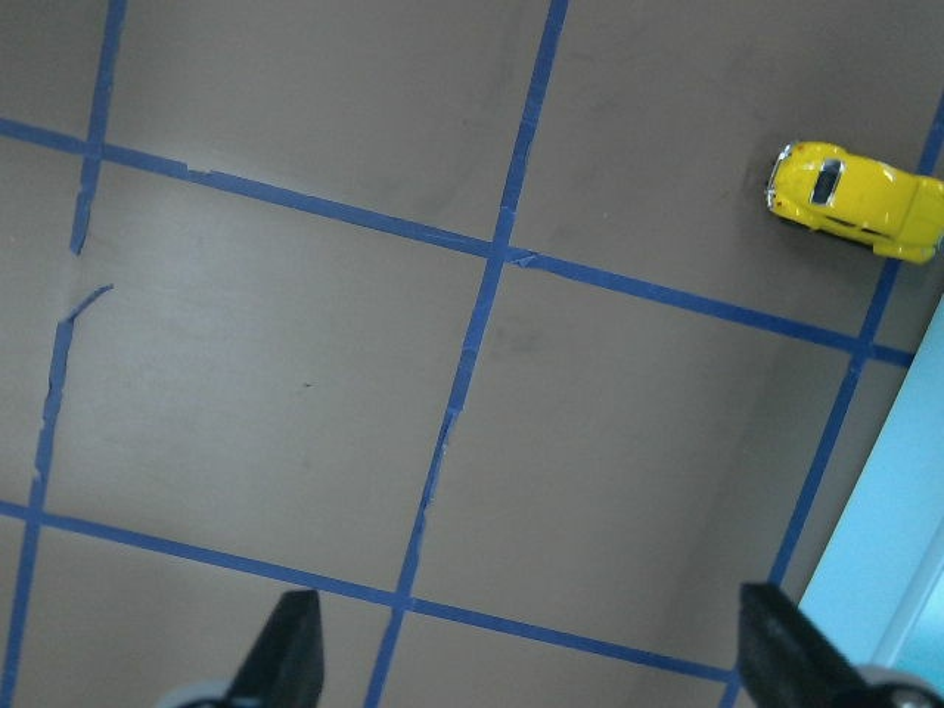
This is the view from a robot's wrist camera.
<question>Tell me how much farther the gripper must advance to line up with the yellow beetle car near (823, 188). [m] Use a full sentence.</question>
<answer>Moving straight along its axis, the tool tip reaches the level of the yellow beetle car near (823, 188) after 0.232 m.</answer>
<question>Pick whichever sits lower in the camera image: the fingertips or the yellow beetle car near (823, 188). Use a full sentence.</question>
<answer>The fingertips are lower in the camera image.</answer>
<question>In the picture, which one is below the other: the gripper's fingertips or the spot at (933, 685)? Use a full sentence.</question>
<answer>In the picture, the spot at (933, 685) is below the gripper's fingertips.</answer>
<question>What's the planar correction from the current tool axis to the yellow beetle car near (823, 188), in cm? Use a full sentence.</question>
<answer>In the end effector's frame, pointing the fingers straight at the yellow beetle car near (823, 188) calls for a shift of 17.9 cm right and 12.4 cm up.</answer>
